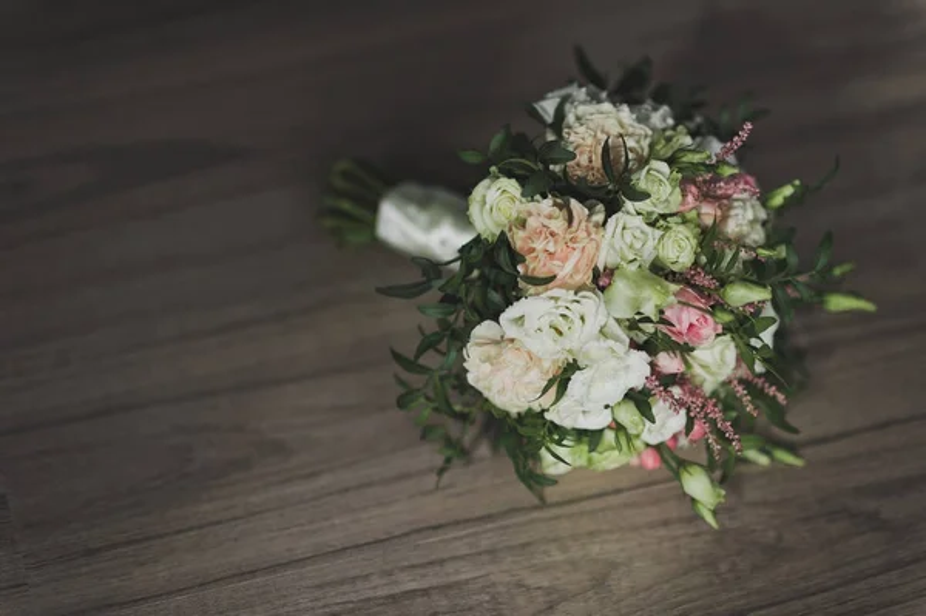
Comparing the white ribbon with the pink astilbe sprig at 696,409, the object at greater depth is the white ribbon.
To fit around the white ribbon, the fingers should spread 51 mm.
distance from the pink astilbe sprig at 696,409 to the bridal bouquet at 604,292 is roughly 95 mm
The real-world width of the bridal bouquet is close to 260 mm.
